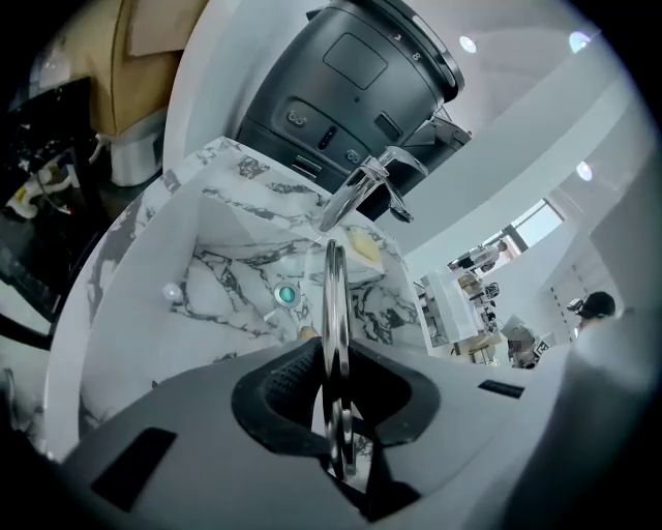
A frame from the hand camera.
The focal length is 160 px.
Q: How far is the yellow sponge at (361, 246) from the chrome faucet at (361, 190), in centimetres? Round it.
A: In the real scene, the yellow sponge at (361, 246) and the chrome faucet at (361, 190) are separated by 14 centimetres, point to point.
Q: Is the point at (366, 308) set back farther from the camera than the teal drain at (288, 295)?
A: Yes
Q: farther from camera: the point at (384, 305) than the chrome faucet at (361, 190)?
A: Yes
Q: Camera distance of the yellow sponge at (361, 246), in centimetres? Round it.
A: The z-distance from the camera to the yellow sponge at (361, 246) is 34 centimetres.
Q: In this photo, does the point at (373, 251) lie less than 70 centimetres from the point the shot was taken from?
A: Yes
